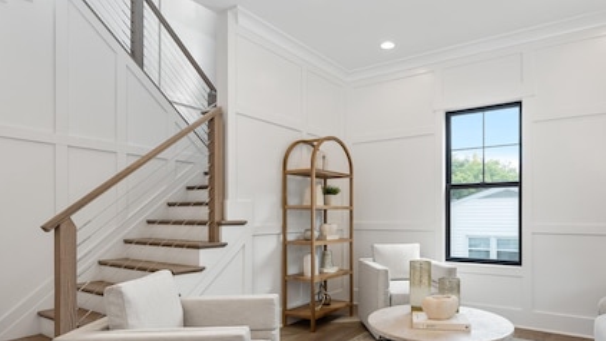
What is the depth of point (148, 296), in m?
1.849
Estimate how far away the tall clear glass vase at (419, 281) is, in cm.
261.7
